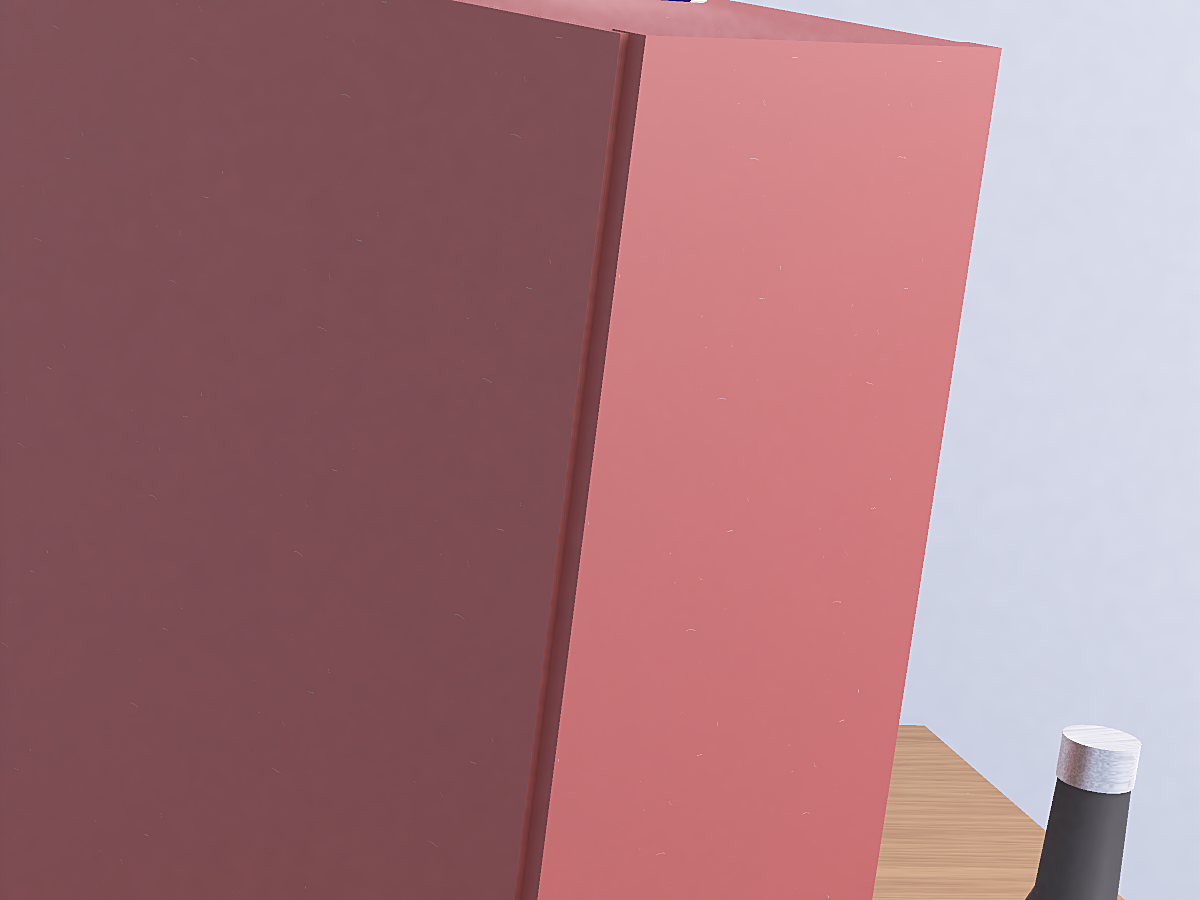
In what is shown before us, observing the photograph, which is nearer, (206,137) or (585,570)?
(585,570)

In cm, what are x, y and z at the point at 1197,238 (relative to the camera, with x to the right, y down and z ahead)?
(75.4, -26.7, 370.1)

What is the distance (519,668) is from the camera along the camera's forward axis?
0.876 meters

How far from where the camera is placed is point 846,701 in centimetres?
98.0

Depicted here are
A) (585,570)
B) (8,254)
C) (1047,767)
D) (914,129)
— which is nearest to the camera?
(585,570)

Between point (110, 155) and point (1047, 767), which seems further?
point (1047, 767)

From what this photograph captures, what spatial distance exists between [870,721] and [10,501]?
1.027 ft

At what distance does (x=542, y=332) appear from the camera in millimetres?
859

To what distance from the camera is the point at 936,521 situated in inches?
155.79

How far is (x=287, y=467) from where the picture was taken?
0.939m

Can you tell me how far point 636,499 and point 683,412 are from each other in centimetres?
3.0

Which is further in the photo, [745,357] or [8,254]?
[8,254]

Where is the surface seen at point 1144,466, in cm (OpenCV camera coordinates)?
(70.1, 2.1, 377.7)

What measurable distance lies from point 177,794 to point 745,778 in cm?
19.5

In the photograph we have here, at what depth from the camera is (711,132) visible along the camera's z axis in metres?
0.858

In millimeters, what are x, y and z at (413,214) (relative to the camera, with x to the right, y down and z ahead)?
(-57, -72, 891)

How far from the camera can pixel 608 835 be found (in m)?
0.902

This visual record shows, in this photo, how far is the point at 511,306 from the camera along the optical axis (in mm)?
866

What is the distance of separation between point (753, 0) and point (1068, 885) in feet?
9.877

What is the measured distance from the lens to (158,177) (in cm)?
97.1

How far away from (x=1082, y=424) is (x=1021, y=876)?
203.3cm

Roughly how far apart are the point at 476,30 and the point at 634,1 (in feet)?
0.364

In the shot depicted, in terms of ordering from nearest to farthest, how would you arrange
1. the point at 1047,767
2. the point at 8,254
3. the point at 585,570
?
1. the point at 585,570
2. the point at 8,254
3. the point at 1047,767
